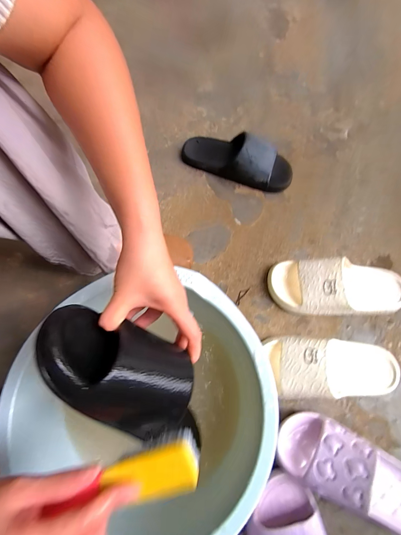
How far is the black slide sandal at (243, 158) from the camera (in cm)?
59.2
